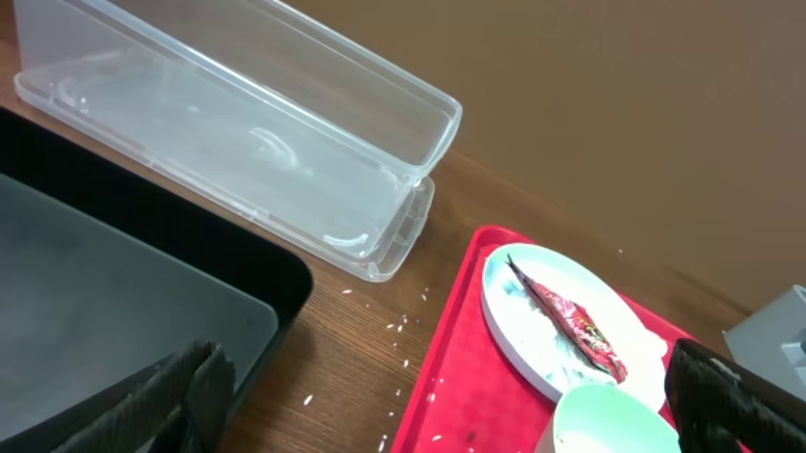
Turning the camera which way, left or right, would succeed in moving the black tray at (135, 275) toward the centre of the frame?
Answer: Left
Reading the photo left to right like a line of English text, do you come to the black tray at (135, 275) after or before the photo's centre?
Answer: Before
